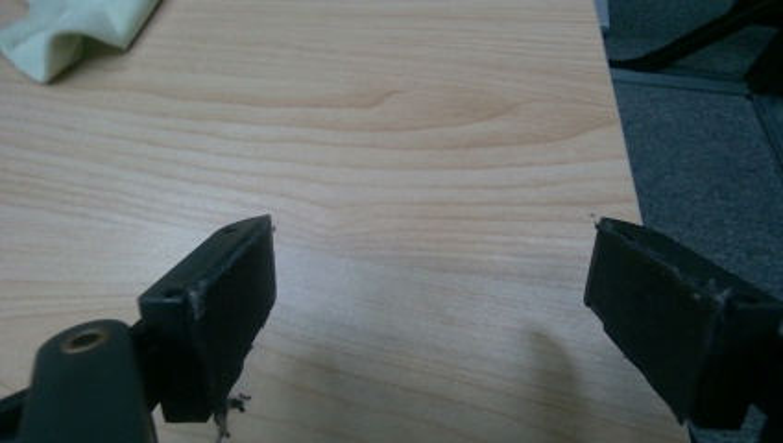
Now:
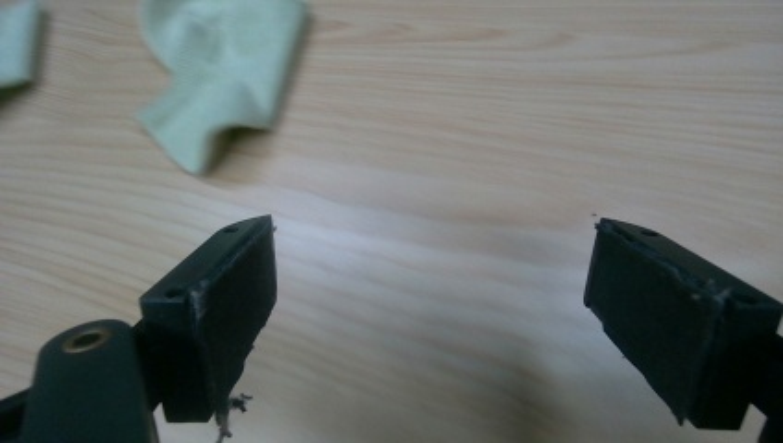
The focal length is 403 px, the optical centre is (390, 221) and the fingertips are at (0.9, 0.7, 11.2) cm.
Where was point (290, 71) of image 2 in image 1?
[155, 9]
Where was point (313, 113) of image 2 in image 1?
[171, 40]
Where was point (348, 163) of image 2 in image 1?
[195, 73]
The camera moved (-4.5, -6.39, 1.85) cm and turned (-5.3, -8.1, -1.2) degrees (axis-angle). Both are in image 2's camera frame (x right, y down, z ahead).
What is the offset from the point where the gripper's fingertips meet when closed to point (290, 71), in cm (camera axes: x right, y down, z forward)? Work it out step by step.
Match in image 1: (155, 9)
Lens distortion: small
With the camera's turn undone = (155, 9) rotated by (5.3, 8.1, 1.2) degrees = (221, -28)
Disparity in y = -28 - 71 = -99 px
Pixels from centre = -28 - 221 = -249 px
Depth = (focal length * move down - pixels from centre * move ahead) / disparity = (403 * (-6.39) - (-249) * 1.85) / (-99) = (-2575.17 - (-460.65)) / (-99) = -2114.52 / (-99) = 21.4 cm
Right of the camera = (x - centre x) * depth / focal length = (290 - 390) * 21.4 / 403 = -5.3 cm
Down from the camera = (y - centre y) * depth / focal length = (71 - 221) * 21.4 / 403 = -8.0 cm
Offset = (right, down, depth) - fingertips = (-5.3, -8.0, 21.4) - (0.9, 0.7, 11.2) = (-6.2, -8.7, 10.2) cm
Is that point where the fingertips would close? no
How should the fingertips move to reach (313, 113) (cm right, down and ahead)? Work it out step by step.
Match in image 1: (171, 40)
Lens distortion: small
With the camera's turn undone = (171, 40) rotated by (5.3, 8.1, 1.2) degrees = (236, 3)
Disparity in y = 3 - 113 = -110 px
Pixels from centre = 3 - 221 = -218 px
Depth = (focal length * move down - pixels from centre * move ahead) / disparity = (403 * (-6.39) - (-218) * 1.85) / (-110) = (-2575.17 - (-403.3)) / (-110) = -2171.87 / (-110) = 19.7 cm
Right of the camera = (x - centre x) * depth / focal length = (313 - 390) * 19.7 / 403 = -3.8 cm
Down from the camera = (y - centre y) * depth / focal length = (113 - 221) * 19.7 / 403 = -5.3 cm
Offset = (right, down, depth) - fingertips = (-3.8, -5.3, 19.7) - (0.9, 0.7, 11.2) = (-4.7, -6.0, 8.5) cm
Is that point where the fingertips would close? no
